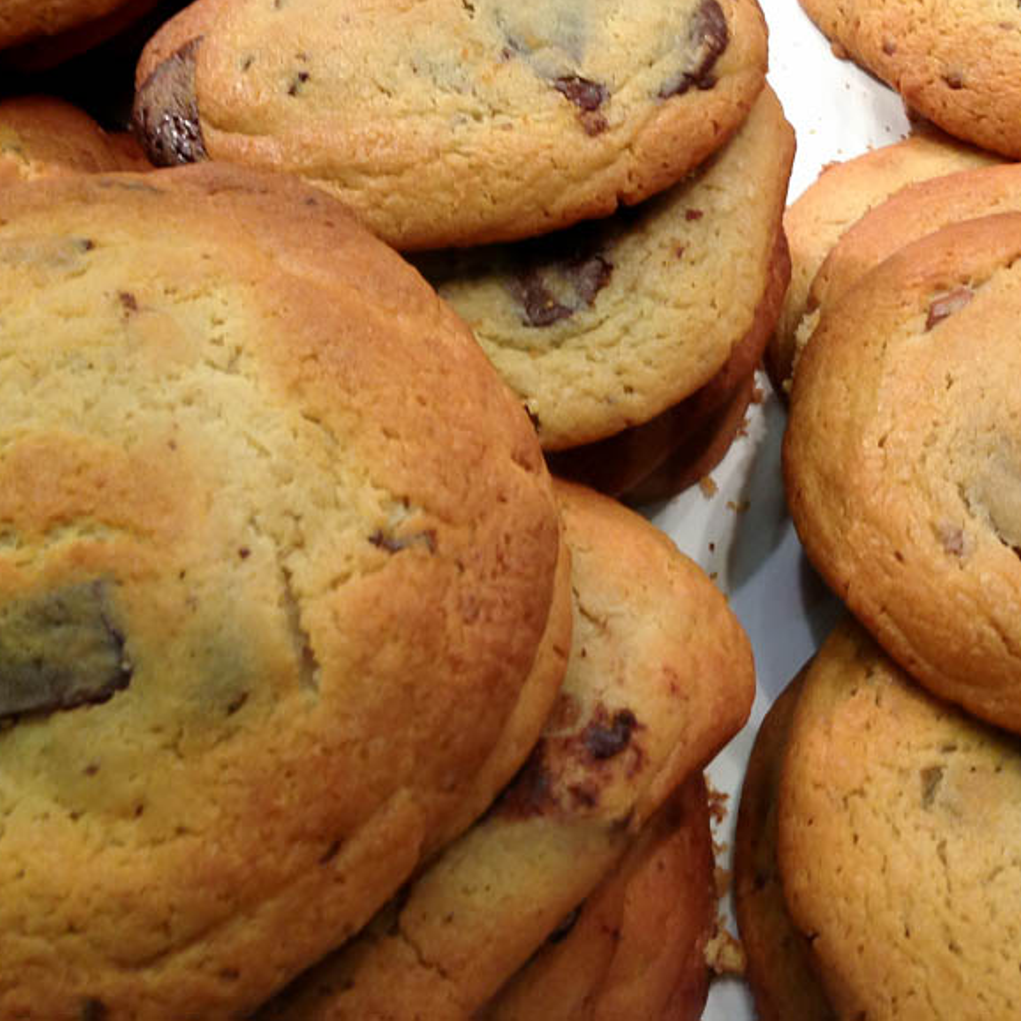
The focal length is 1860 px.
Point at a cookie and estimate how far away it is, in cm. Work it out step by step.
Pixel: (463, 71)
Endpoints: (140, 87), (765, 55)
Apparent size = sqrt((765 - 140)^2 + (87 - 55)^2) = 626 px
Real size ≈ 9.0 cm
Depth = focal length * real size / apparent size = 1860 * 9.0 / 626 = 26.7 cm
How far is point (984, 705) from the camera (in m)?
0.26
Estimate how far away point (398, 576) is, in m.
0.21
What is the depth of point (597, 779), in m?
0.23
